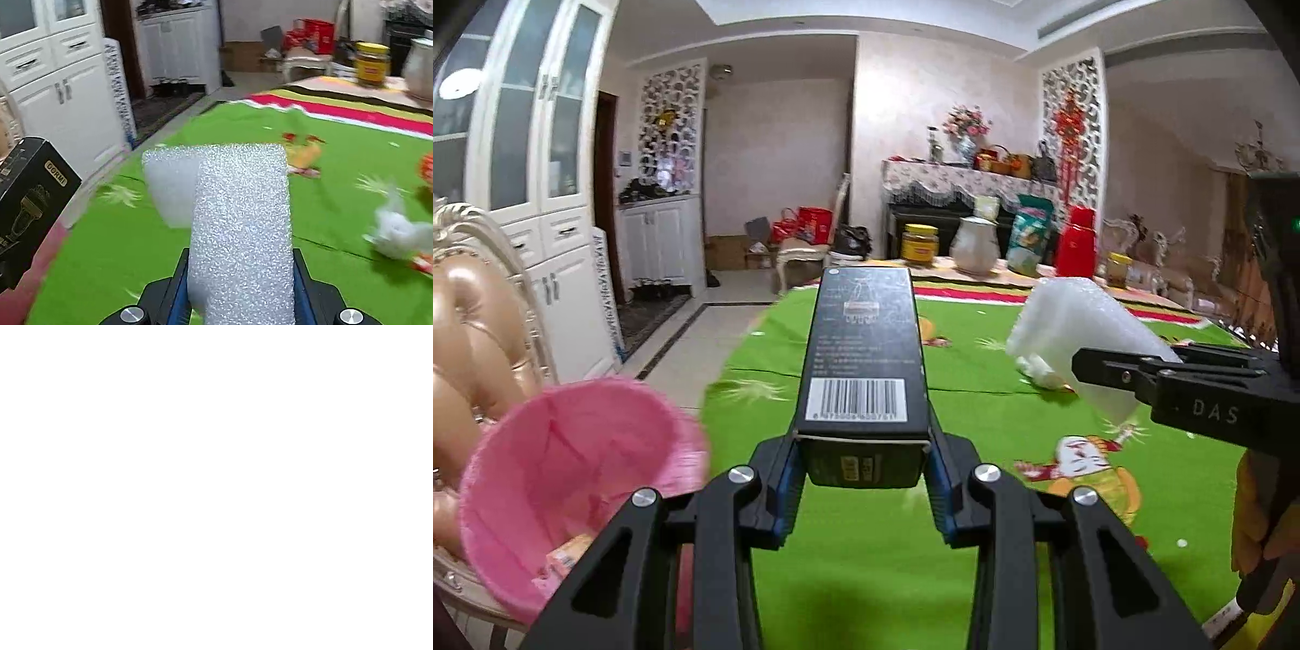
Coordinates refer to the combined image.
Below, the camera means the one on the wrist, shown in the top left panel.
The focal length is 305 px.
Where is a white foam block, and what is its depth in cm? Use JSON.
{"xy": [241, 248], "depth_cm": 9.2}
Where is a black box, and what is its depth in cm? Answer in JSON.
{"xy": [15, 203], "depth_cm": 13.0}
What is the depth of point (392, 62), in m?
1.873
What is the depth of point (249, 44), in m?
3.810
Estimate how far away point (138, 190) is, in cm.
38.1
